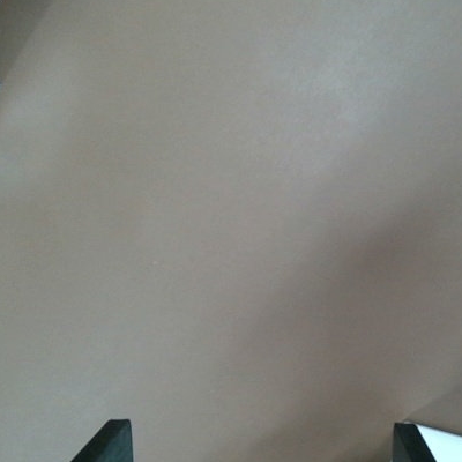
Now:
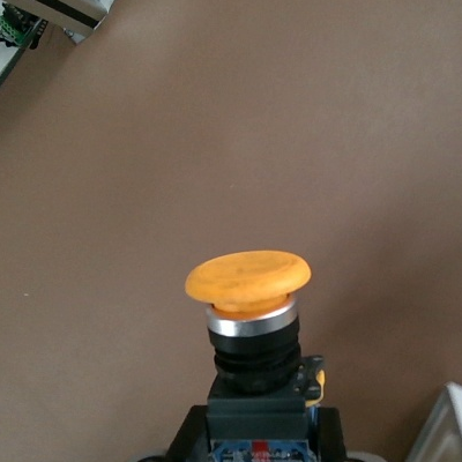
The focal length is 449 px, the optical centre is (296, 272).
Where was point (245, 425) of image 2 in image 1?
moved
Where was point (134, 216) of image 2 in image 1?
[61, 306]
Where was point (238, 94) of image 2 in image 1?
[141, 174]
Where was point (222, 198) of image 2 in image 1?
[145, 278]
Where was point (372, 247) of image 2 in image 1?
[303, 310]
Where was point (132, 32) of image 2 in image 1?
[21, 124]
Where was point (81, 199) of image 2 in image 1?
[4, 295]
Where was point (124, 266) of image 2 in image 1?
[60, 355]
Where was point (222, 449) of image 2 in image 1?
moved
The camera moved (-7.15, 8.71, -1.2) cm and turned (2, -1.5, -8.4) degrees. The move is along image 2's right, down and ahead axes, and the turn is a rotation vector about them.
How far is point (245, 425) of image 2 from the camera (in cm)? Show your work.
In image 1: it moved, so can't triangulate
Depth by eye ≈ 14.5 cm
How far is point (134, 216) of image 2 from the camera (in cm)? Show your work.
In image 1: (61, 306)
Lens distortion: small
With the camera's turn undone = (61, 306) rotated by (-2, 1.5, 8.4) degrees = (72, 288)
Shift in y = 288 - 216 = 72 px
Pixels from centre = 288 - 272 = 16 px
Depth = (focal length * move down - pixels from centre * move ahead) / shift = (449 * 8.71 - 16 * (-1.2)) / 72 = (3910.79 - (-19.2)) / 72 = 3929.99 / 72 = 54.6 cm
